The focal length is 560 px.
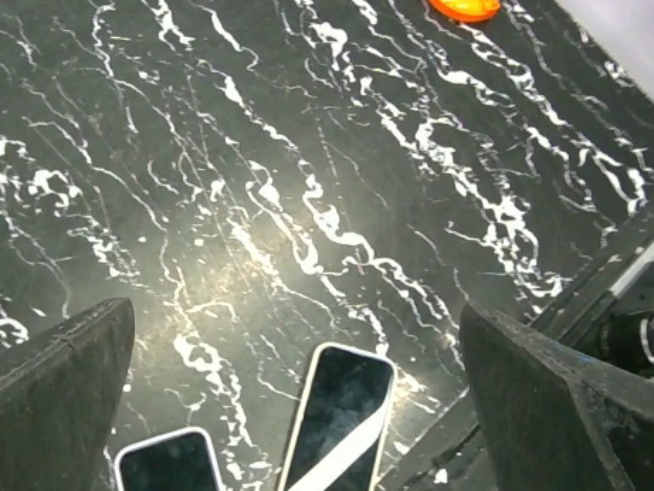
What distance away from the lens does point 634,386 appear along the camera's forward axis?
0.092m

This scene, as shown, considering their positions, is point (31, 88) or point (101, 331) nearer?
point (101, 331)

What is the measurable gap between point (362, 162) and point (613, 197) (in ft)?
0.907

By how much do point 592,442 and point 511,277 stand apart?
19.01 inches

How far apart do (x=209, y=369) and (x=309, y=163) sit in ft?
0.695

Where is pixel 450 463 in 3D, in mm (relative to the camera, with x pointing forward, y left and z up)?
(491, -108, -191)

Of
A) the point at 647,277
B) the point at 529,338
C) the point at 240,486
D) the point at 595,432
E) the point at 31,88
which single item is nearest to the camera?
the point at 595,432

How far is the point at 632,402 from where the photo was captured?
83 mm

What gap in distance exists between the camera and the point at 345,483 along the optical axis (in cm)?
45.5

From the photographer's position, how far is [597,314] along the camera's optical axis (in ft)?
1.829

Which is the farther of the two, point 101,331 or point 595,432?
point 101,331

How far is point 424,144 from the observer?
566 millimetres

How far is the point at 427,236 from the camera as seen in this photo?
0.540 m

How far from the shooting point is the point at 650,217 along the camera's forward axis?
0.605 metres

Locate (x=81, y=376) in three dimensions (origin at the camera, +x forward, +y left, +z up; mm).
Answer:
(114, 52, -28)

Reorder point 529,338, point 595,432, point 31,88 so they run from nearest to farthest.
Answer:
1. point 595,432
2. point 529,338
3. point 31,88

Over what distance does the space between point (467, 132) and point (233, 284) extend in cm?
28.9

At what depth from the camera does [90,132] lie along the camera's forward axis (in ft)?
1.621

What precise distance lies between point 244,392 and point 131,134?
0.254m

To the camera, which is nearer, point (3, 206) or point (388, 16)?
point (3, 206)

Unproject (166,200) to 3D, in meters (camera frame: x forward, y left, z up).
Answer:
(0.493, 0.144, 0.040)

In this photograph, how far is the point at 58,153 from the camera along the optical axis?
19.00 inches

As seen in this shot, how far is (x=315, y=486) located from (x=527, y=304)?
0.262m
